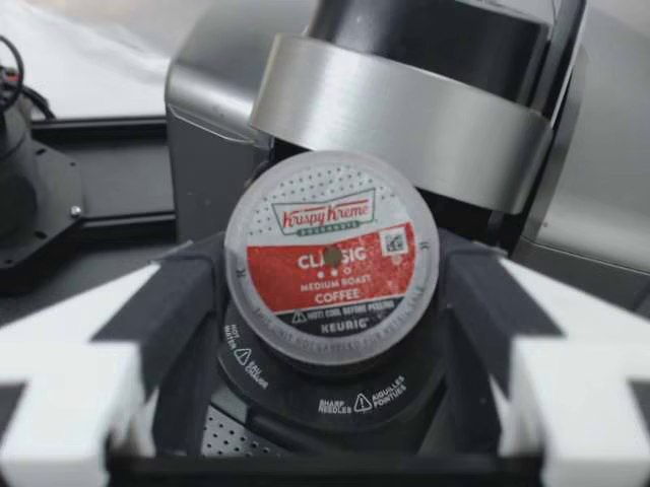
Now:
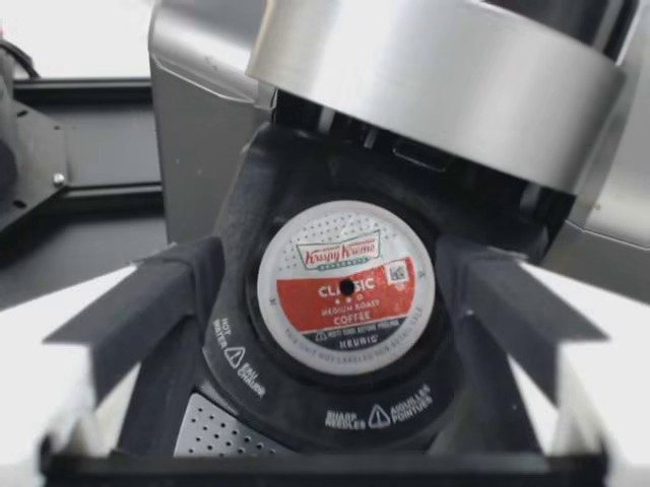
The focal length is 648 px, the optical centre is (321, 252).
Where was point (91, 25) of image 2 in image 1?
[101, 67]
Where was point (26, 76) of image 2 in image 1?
[43, 117]
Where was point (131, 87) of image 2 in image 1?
[140, 125]
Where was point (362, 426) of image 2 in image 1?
[348, 411]
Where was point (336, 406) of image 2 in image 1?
[327, 392]
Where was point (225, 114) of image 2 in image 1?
[231, 153]
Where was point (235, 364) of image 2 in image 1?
[243, 362]
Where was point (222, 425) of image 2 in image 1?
[231, 432]
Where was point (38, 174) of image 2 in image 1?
[56, 207]
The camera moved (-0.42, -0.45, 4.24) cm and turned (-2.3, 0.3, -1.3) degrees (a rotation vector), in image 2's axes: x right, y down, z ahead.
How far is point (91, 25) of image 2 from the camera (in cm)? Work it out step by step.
In image 1: (101, 67)
Lens distortion: small
Corrected for the turn = (101, 67) rotated by (2.3, -0.3, 1.3) degrees = (99, 33)
Disparity in x = 99 - 91 = 8 px, too small to triangulate
Depth: about 77.9 cm
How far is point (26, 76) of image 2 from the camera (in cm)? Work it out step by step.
In image 1: (43, 117)
Lens distortion: small
Corrected for the turn = (43, 117) rotated by (2.3, -0.3, 1.3) degrees = (40, 83)
Disparity in x = 40 - 26 = 14 px
Pixels from centre = 40 - 321 = -281 px
Depth = (focal length * move right - pixels from centre * move ahead) / disparity = (648 * (-0.42) - (-281) * 4.24) / 14 = (-272.16 - (-1191.44)) / 14 = 919.28 / 14 = 65.7 cm
